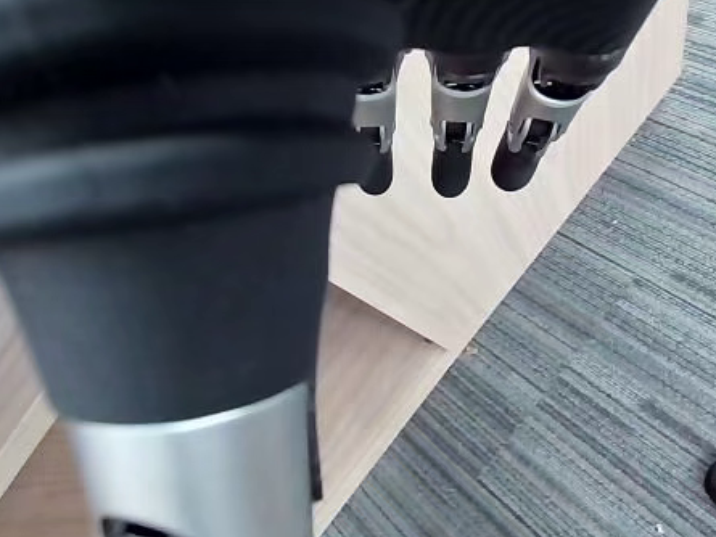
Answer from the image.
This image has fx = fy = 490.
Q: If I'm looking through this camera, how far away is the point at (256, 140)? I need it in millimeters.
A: 49 mm
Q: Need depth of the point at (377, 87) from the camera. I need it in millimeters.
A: 128 mm
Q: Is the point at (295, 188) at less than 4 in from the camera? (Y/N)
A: Y
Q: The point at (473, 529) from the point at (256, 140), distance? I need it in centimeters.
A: 65.4 cm
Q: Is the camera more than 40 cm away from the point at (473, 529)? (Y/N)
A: Y
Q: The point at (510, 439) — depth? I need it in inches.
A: 23.8 in
